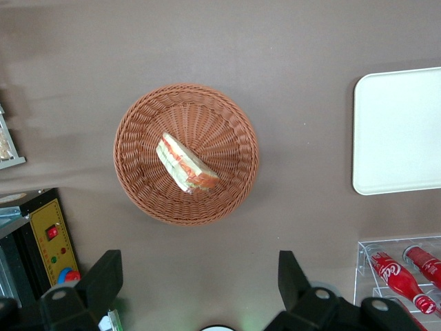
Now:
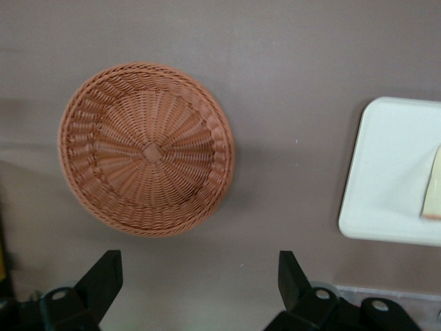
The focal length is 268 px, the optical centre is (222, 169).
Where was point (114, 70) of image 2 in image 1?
[151, 95]
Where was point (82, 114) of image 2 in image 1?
[129, 135]
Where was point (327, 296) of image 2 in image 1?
on the gripper
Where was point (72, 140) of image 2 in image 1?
[124, 157]
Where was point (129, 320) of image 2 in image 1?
[190, 305]
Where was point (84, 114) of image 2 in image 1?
[130, 135]
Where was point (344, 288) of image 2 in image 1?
[368, 242]
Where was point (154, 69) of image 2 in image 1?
[181, 87]
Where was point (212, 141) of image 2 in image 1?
[236, 136]
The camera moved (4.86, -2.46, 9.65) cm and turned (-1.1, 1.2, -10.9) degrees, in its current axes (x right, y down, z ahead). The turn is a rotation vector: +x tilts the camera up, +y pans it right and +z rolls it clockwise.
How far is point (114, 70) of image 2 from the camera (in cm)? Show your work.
Match in image 1: (151, 95)
Lens distortion: small
With the camera's turn undone = (151, 95) rotated by (1.1, -1.2, 10.9) degrees = (161, 76)
Parallax in x = 161 - 114 = 47 px
Pixels from centre = 161 - 222 = -61 px
Depth = (focal length * move right - pixels from centre * move ahead) / parallax = (268 * 4.86 - (-61) * 9.65) / 47 = (1302.48 - (-588.65)) / 47 = 1891.13 / 47 = 40.2 cm
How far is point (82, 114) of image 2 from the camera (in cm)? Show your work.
Match in image 1: (129, 135)
Lens distortion: small
With the camera's turn undone = (129, 135) rotated by (1.1, -1.2, 10.9) degrees = (131, 112)
Parallax in x = 131 - 82 = 49 px
Pixels from centre = 131 - 222 = -91 px
Depth = (focal length * move right - pixels from centre * move ahead) / parallax = (268 * 4.86 - (-91) * 9.65) / 49 = (1302.48 - (-878.15)) / 49 = 2180.63 / 49 = 44.5 cm
